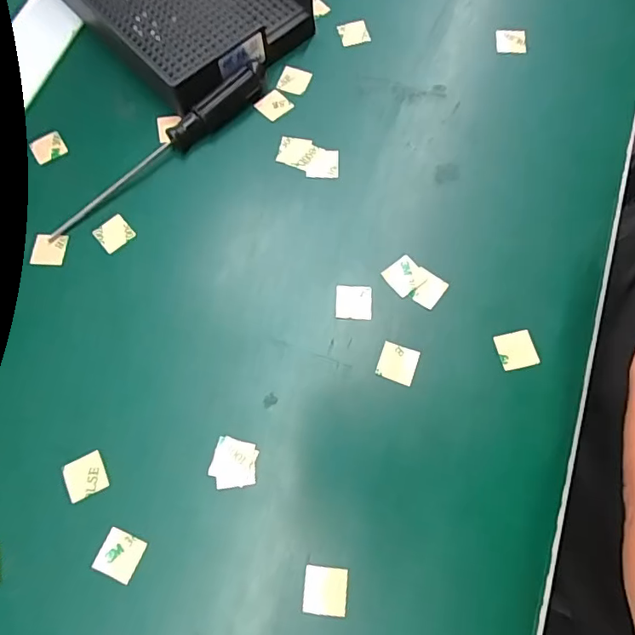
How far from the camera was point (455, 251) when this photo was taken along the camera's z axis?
8.82 inches

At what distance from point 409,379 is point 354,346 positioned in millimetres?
27

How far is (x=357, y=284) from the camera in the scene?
0.219 metres

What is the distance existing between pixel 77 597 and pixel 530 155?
0.275 m

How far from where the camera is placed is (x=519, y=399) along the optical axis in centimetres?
20.0

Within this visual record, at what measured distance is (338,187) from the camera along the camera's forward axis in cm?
23.7

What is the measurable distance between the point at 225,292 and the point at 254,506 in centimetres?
9.1

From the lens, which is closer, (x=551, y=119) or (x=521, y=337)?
(x=521, y=337)

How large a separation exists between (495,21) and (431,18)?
0.035 metres

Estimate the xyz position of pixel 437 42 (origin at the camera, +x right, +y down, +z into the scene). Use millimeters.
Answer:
(64, -147, 263)

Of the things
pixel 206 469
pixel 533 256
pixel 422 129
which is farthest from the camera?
pixel 422 129

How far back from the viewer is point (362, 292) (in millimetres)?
217

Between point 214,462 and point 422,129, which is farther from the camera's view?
point 422,129

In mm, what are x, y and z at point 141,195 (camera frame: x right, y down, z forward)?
(-85, -59, 238)

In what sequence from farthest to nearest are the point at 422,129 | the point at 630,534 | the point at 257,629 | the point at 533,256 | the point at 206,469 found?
the point at 422,129, the point at 533,256, the point at 206,469, the point at 257,629, the point at 630,534

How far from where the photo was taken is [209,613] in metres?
0.176

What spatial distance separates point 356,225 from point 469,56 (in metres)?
0.117

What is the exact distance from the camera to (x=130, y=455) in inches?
7.78

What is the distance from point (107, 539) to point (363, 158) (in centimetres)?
20.0

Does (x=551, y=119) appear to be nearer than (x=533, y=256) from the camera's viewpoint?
No

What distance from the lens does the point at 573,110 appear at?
0.248 meters

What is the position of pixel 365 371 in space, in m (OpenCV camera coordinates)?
(0.020, 0.023, 0.206)

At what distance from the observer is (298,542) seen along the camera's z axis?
18.5 cm
